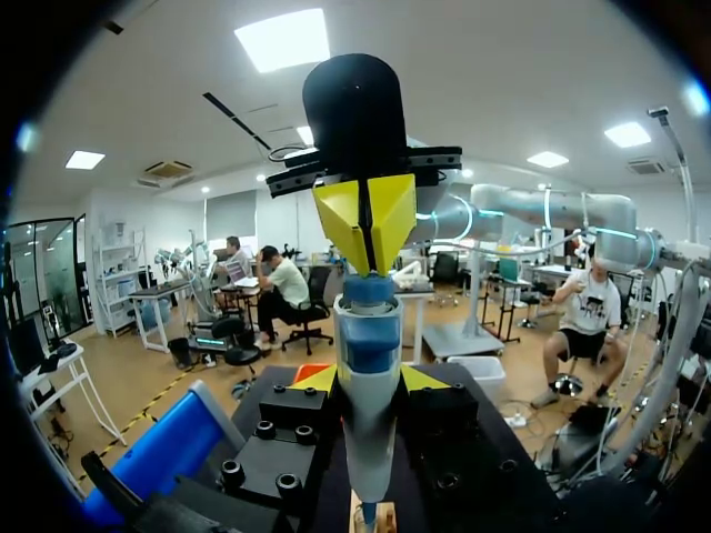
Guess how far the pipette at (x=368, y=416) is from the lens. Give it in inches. 3.1 inches from the camera.
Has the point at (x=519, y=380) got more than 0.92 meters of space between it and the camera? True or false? True
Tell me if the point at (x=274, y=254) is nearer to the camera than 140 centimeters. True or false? False
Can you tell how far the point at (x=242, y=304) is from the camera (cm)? 299.3 centimeters, roughly.
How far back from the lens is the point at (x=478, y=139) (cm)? About 272.7 centimeters from the camera.
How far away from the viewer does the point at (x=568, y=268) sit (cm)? About 241.6 centimeters.
